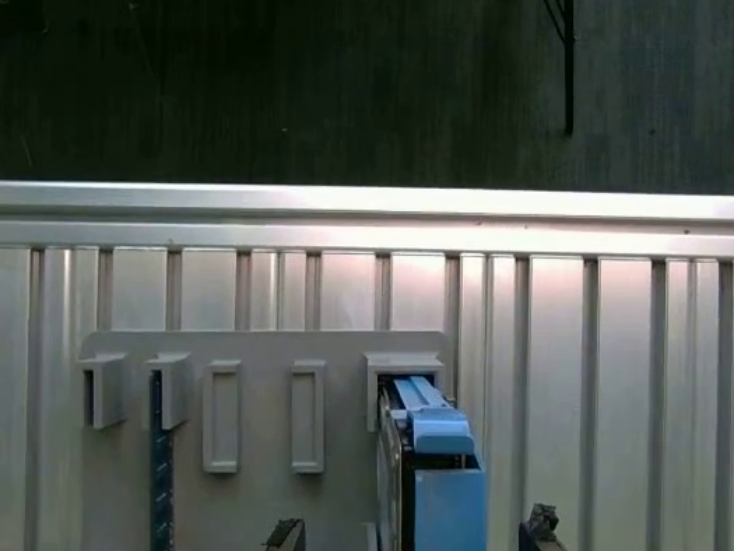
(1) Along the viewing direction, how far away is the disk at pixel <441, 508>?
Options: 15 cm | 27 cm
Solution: 15 cm
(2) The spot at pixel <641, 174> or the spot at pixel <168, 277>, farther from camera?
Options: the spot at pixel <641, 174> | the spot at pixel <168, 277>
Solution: the spot at pixel <641, 174>
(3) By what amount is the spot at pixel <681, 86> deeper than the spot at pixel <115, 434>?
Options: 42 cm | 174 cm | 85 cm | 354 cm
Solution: 85 cm
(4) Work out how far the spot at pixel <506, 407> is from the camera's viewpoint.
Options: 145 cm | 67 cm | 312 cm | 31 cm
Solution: 31 cm
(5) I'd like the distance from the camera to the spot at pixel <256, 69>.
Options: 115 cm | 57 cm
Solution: 115 cm
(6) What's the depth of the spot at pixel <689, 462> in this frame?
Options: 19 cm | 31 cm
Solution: 31 cm
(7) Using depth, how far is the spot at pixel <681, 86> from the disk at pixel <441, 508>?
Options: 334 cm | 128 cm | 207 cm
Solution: 128 cm
